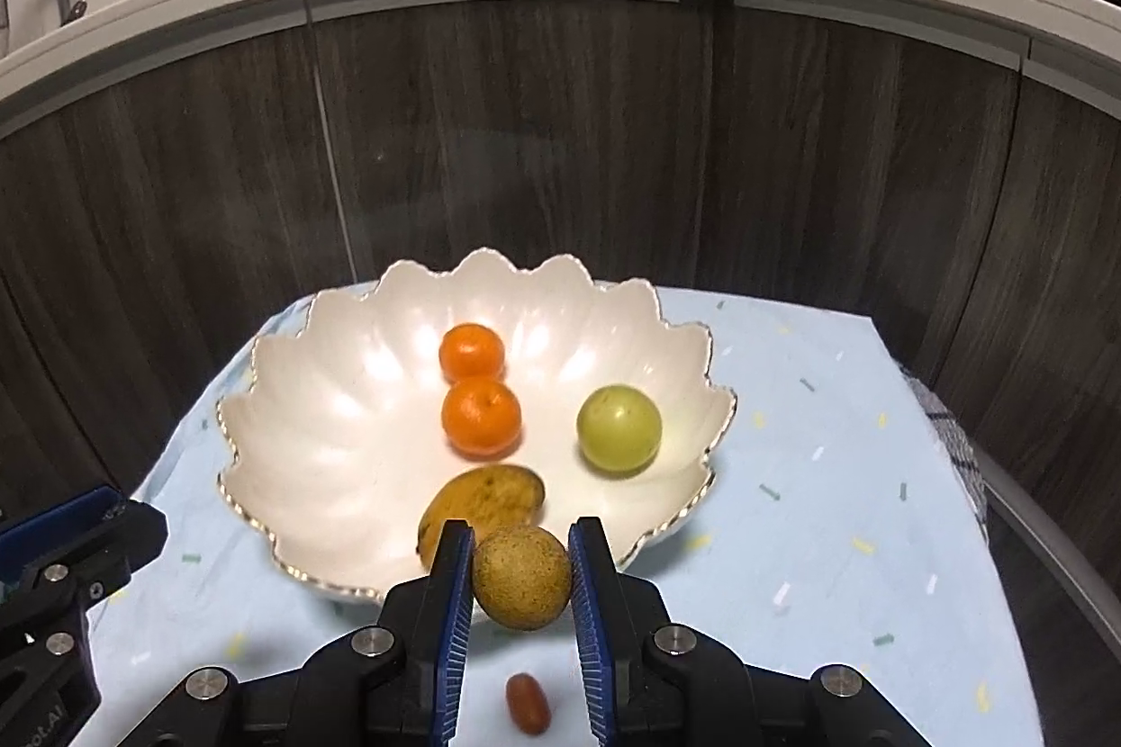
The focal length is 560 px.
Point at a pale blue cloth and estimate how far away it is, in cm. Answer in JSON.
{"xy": [834, 543], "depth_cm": 26.9}
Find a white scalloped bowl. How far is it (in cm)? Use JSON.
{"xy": [343, 454], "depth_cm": 33.5}
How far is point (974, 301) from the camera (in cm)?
33.8
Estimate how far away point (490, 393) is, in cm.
31.8
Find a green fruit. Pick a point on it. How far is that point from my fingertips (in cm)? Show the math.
Where the fingertips would meet: at (524, 541), depth ≈ 12.9 cm
Green fruit: at (619, 425), depth ≈ 29.2 cm
Ahead = object depth - fingertip depth = 29.2 - 12.9 = 16.3 cm
Right of the fingertips ≈ 5.2 cm
Down from the fingertips ≈ -1.7 cm
Straight-line distance = √(ahead² + right² + down²) = √(16.3² + 5.2² + (-1.7)²) = 17.2 cm
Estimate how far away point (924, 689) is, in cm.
18.8
